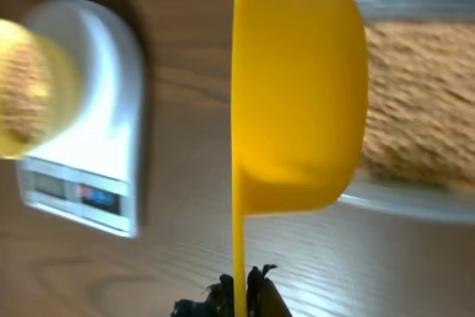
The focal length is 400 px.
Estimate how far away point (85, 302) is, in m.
0.462
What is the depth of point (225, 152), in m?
0.351
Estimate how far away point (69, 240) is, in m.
0.457
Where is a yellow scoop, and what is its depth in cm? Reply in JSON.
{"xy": [298, 48], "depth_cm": 8.4}
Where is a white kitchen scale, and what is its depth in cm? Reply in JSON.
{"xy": [80, 173], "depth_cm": 40.5}
